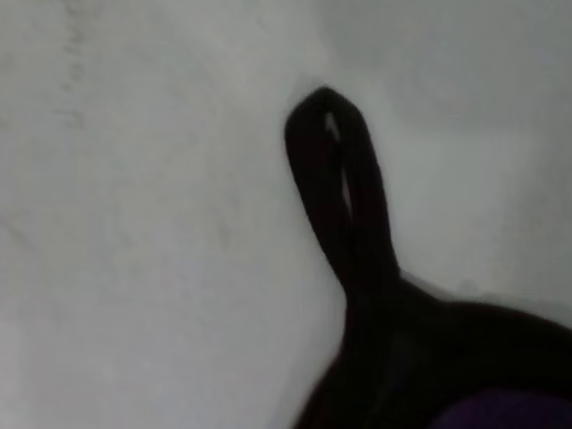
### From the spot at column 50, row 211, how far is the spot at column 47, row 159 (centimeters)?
roughly 1.1 cm

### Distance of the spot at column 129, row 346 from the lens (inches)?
7.5 in.

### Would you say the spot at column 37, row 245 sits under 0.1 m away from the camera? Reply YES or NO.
NO

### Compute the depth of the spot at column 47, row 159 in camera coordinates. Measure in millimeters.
Somewhere near 185 mm.

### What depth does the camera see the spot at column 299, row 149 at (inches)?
Estimated at 7.5 in.

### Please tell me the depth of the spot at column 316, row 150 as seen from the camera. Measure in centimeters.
Somewhere near 19.0 cm.

